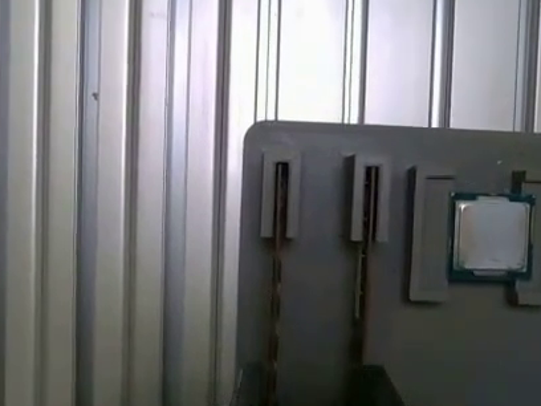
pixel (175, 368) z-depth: 0.237 metres
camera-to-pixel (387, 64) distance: 0.236 metres
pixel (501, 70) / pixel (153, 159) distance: 0.163 metres
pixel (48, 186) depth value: 0.235 metres
